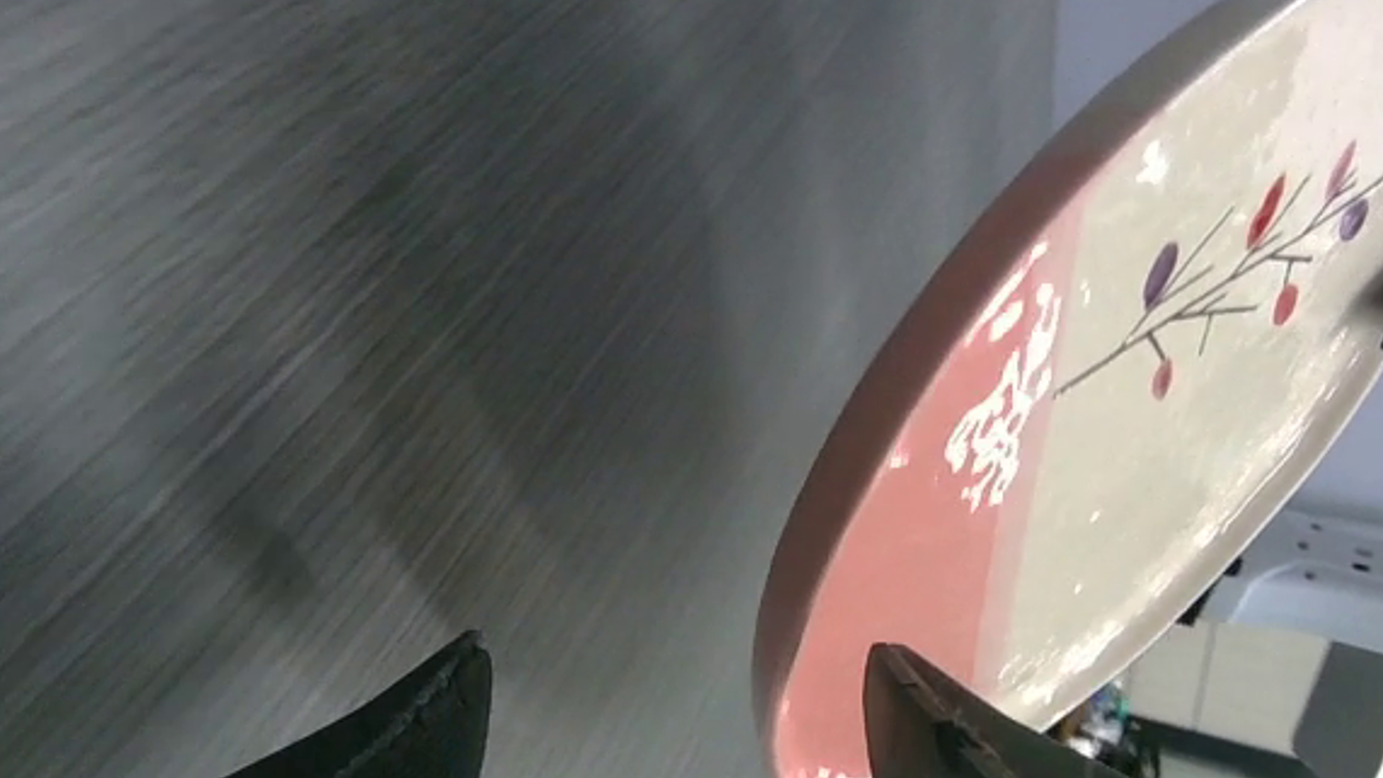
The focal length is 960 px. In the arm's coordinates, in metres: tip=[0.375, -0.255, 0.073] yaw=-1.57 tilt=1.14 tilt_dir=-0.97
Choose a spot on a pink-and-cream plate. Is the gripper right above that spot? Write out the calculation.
Pink-and-cream plate: at (1142, 350)
Spot straight below the gripper: (409, 579)
Error right in the image ≈ 0.068 m
Error up in the image ≈ 0.042 m
Image right, in the arm's axes = (cos(yaw), sin(yaw)) = (cos(-1.57), sin(-1.57)) = (0.001, -1.000)
Image up, in the arm's axes = (-sin(yaw), cos(yaw)) = (1.000, 0.001)
Move = error right · image right + error up · image up = 0.068 · (0.001, -1.000) + 0.042 · (1.000, 0.001) = (0.042, -0.068) m
Goal = tip + move = (0.375, -0.255) + (0.042, -0.068) = (0.417, -0.323) m
Distance to move = √(0.042² + (-0.068)²) = 0.080 m
Lined up (within 0.02 m)? 0.080 ≥ 0.02, so no
